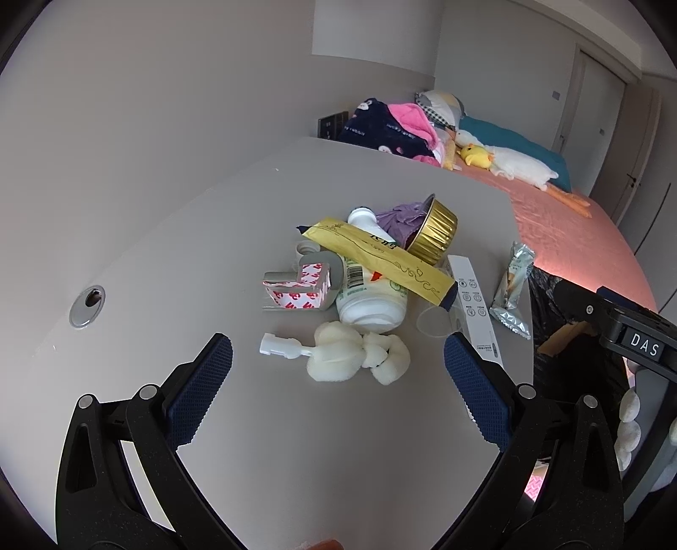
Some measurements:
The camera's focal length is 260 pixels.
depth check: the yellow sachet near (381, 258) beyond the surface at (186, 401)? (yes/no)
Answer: Yes.
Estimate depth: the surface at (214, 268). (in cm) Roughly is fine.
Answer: Around 26 cm.
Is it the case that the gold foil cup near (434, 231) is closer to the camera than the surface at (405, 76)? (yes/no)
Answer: Yes.
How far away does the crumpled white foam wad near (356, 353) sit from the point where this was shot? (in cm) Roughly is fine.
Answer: Its depth is about 18 cm.
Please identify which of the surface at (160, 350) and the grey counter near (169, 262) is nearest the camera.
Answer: It's the surface at (160, 350).
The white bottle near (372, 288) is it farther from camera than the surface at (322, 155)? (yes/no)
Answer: No.
